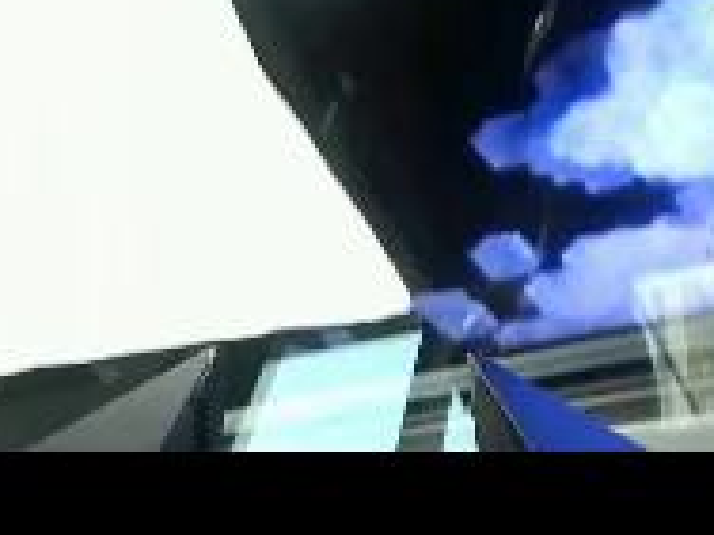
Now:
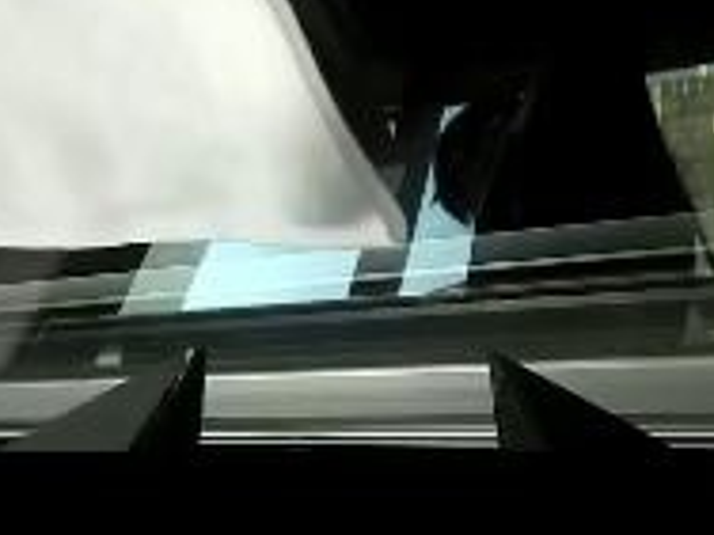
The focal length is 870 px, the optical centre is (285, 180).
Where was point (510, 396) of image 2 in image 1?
on the gripper
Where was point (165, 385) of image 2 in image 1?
on the gripper
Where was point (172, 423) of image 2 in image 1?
on the gripper
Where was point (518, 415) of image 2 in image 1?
on the gripper
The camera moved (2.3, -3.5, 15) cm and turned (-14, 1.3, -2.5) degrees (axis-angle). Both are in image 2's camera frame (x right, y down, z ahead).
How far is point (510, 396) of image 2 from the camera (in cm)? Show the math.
Match in image 1: it moves with the camera, so can't triangulate
Depth by eye ≈ 17.4 cm
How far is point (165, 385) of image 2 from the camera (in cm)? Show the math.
Match in image 1: it moves with the camera, so can't triangulate
Depth by eye ≈ 16.8 cm
